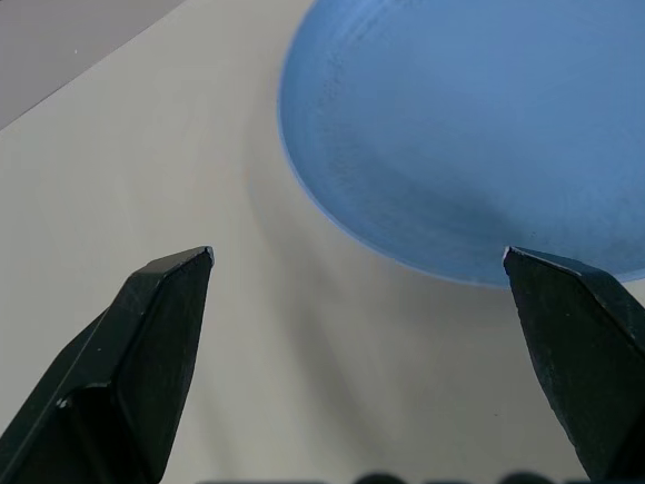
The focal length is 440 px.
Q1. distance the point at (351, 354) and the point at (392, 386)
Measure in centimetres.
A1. ~1.8 cm

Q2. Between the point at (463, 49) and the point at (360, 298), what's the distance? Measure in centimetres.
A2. ~11.9 cm

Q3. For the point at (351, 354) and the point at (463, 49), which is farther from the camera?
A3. The point at (463, 49)

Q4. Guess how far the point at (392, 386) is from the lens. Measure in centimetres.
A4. ~14.3 cm

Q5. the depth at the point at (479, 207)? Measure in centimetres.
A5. ~15.3 cm

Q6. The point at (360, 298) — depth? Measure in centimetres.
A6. ~15.8 cm

